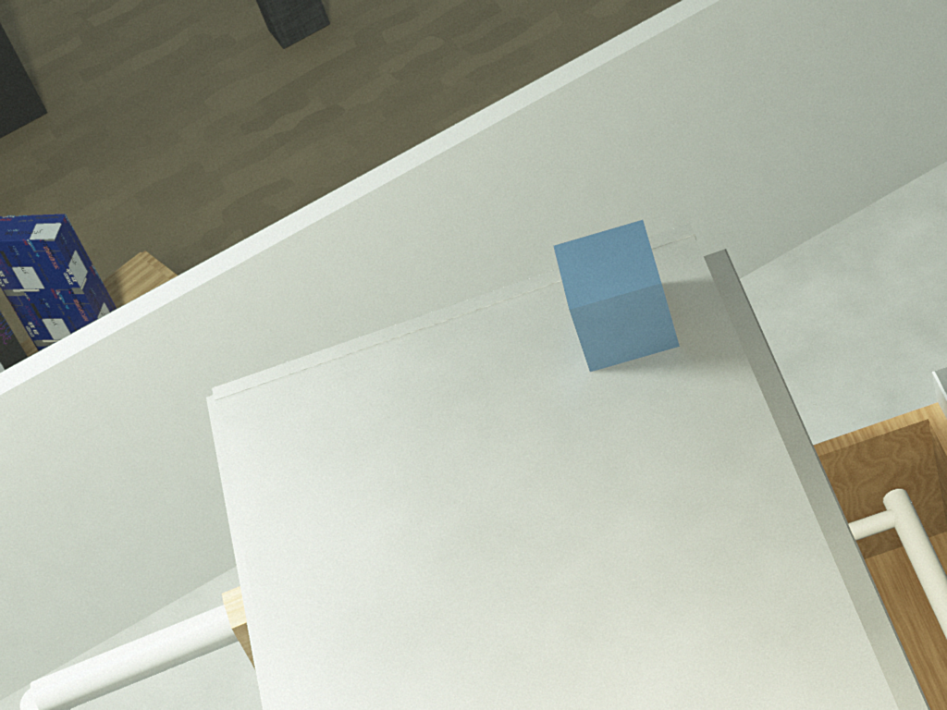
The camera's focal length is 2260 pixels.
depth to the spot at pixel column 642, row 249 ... 961 millimetres
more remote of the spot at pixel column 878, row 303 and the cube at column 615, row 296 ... the spot at pixel column 878, row 303
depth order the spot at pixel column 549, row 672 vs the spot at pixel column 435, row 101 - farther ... the spot at pixel column 435, row 101
